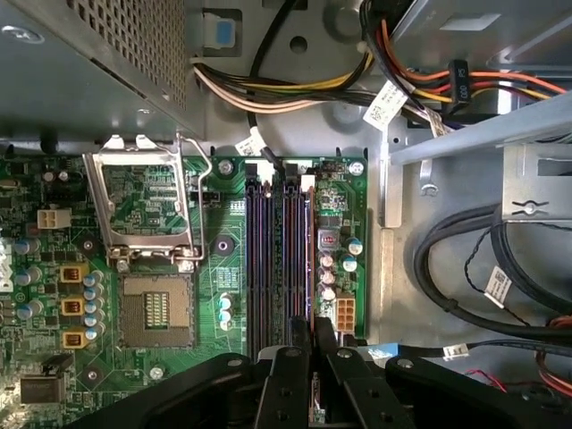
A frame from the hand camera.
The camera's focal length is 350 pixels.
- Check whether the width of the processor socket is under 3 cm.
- No
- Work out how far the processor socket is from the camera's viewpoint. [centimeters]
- 19.8 cm
